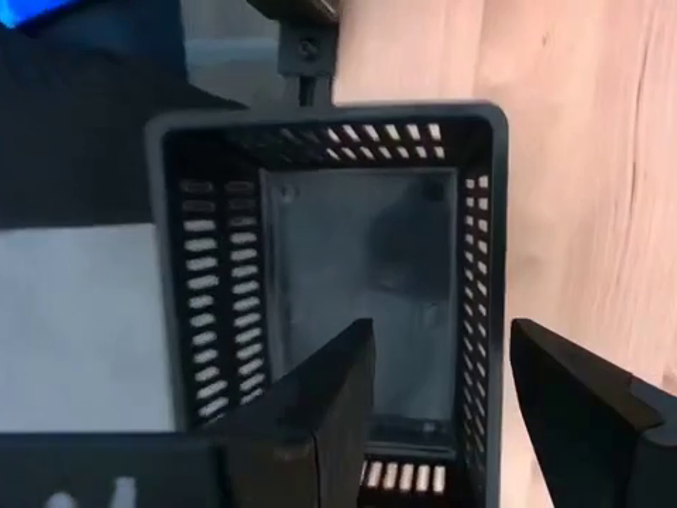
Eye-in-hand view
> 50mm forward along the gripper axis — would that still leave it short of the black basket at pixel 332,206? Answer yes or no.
yes
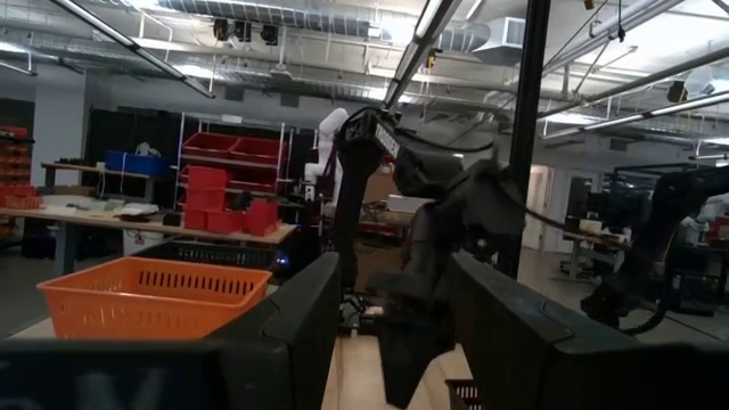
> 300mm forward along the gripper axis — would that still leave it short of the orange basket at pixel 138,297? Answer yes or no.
no
